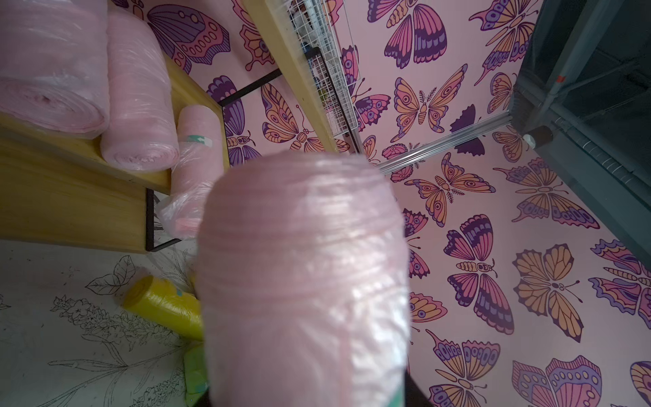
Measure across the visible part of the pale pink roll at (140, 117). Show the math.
True span ≈ 13.8 cm
Edge pixels: (138, 170), (146, 25)
Span in the image = √((146 − 138)² + (170 − 25)²) = 145 px
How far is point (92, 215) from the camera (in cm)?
31.3
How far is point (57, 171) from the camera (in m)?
0.293
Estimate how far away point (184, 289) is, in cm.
42.1
